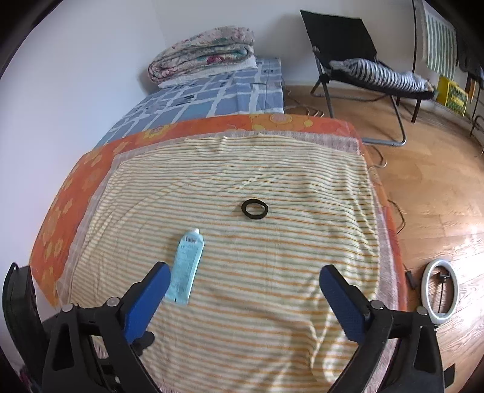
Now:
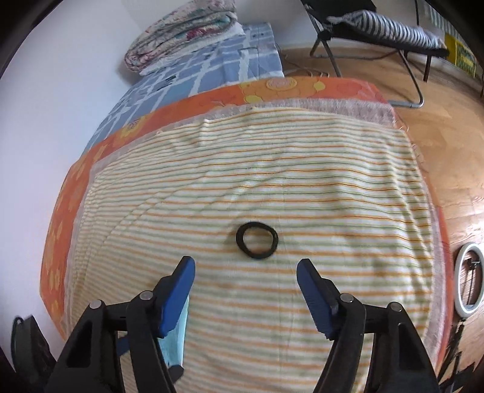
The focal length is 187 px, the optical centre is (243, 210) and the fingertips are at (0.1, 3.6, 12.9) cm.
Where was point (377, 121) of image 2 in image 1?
[344, 150]
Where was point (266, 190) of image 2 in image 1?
[262, 184]
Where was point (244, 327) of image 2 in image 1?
[242, 264]
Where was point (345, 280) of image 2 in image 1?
[310, 238]
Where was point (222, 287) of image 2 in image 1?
[228, 238]
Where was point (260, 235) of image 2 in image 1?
[256, 208]
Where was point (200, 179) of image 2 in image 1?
[218, 173]
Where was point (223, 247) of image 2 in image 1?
[231, 213]
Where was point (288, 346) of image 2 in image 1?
[272, 279]
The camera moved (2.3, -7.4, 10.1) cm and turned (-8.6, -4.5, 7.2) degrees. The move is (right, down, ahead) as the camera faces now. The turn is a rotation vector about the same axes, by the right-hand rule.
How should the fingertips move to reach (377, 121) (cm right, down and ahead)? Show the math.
Match in image 1: (344, 150)
Lens distortion: too large to triangulate
Depth ≈ 19.4 cm
Right of the camera ≈ 19.2 cm
Down from the camera ≈ -12.7 cm
Offset = (right, down, depth) - fingertips = (19.2, -12.7, 19.4) - (0.1, 3.6, 12.9) = (19.1, -16.3, 6.5) cm
Would the fingertips close on that exact spot? no
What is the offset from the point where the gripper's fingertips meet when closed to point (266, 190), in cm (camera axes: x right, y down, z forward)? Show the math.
Match in image 1: (262, 184)
Lens distortion: small
Without the rotation = (262, 184) rotated by (8.6, 4.5, -7.2) degrees = (272, 151)
Disparity in y = 151 - 190 = -39 px
Pixels from centre = 151 - 210 = -59 px
Depth = (focal length * move down - pixels from centre * move ahead) / disparity = (187 * (-7.4) - (-59) * 10.1) / (-39) = (-1383.8 - (-595.9)) / (-39) = -787.9 / (-39) = 20.2 cm
Right of the camera = (x - centre x) * depth / focal length = (266 - 243) * 20.2 / 187 = 2.5 cm
Down from the camera = (y - centre y) * depth / focal length = (190 - 210) * 20.2 / 187 = -2.2 cm
Offset = (right, down, depth) - fingertips = (2.5, -2.2, 20.2) - (0.1, 3.6, 12.9) = (2.4, -5.8, 7.3) cm
Would the fingertips close on that exact spot? no
